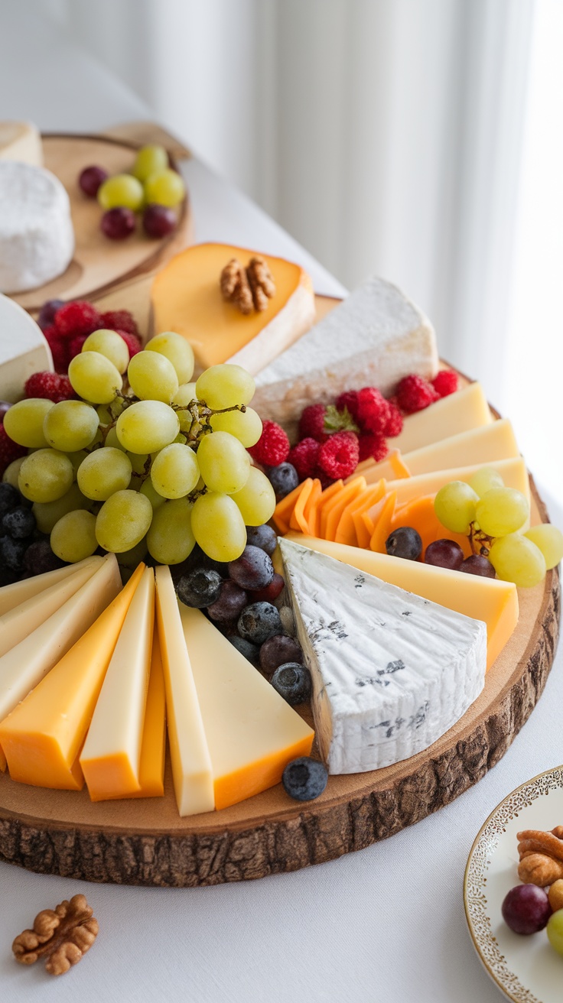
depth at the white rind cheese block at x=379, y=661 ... 538 mm.
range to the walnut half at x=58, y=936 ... 511 mm.
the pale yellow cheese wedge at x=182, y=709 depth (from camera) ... 525 mm.
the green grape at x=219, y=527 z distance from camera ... 558 mm.
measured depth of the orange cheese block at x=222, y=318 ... 709 mm.
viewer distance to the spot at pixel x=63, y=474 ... 591 mm.
